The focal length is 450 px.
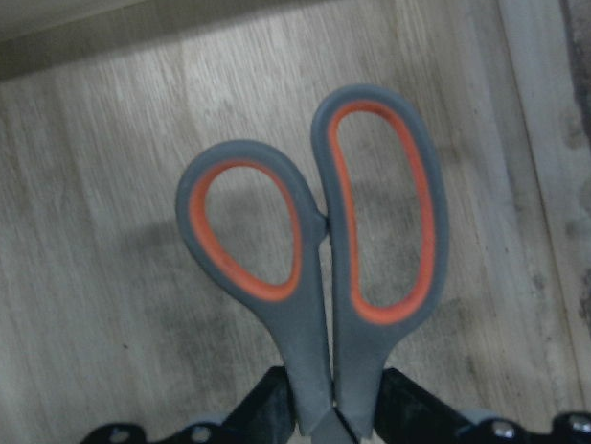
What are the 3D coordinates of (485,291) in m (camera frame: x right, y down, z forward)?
(0.081, 0.029, 0.189)

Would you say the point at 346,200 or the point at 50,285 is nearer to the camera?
the point at 346,200

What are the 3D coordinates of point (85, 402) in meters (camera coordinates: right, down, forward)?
(-0.090, 0.077, 0.190)

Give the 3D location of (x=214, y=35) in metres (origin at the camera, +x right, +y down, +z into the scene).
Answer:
(-0.032, -0.074, 0.176)

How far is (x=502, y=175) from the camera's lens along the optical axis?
0.499 ft

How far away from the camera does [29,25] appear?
0.168 meters

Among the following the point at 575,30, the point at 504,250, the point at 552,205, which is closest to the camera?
the point at 575,30

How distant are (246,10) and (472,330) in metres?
0.162

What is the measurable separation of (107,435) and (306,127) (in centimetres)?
12.8

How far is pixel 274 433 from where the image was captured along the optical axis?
0.113 meters

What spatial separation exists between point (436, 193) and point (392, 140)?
0.063m

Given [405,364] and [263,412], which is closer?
[263,412]

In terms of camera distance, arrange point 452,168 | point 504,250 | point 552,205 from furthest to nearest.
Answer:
point 452,168 → point 504,250 → point 552,205

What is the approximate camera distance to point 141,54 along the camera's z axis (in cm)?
17.5

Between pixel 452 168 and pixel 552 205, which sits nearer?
pixel 552 205

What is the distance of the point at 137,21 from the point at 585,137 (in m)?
0.160

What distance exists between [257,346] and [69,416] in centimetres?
8.6

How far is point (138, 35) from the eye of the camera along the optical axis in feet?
0.572

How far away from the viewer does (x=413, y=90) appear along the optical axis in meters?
0.181

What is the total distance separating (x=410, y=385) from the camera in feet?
0.436

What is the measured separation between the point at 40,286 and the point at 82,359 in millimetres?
35

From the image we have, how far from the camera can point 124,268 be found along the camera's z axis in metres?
0.185

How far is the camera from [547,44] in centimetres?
12.1
